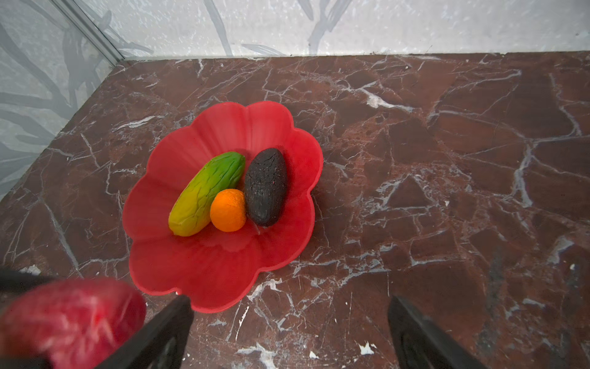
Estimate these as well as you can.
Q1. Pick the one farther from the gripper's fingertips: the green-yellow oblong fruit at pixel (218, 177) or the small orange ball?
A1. the green-yellow oblong fruit

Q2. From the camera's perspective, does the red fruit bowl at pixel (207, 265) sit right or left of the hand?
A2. left

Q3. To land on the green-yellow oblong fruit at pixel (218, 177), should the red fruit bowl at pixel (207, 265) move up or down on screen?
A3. up

